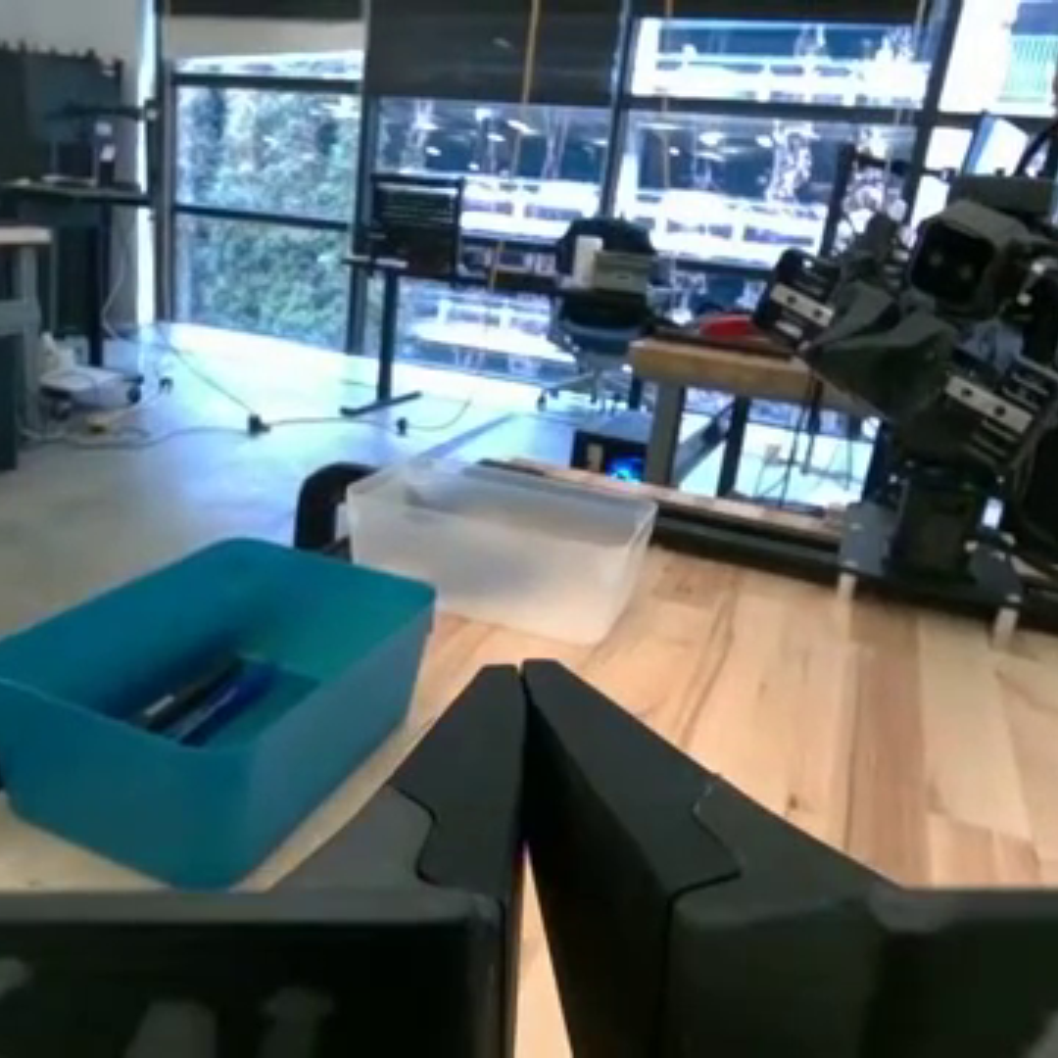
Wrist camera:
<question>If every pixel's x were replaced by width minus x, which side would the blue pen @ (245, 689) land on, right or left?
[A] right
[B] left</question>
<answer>[A] right</answer>
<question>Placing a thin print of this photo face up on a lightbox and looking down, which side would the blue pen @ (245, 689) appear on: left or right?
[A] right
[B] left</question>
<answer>[B] left</answer>
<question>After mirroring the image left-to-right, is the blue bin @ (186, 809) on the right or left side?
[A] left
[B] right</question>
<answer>[B] right</answer>
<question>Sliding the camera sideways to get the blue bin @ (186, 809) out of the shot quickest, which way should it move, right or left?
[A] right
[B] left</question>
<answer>[A] right</answer>
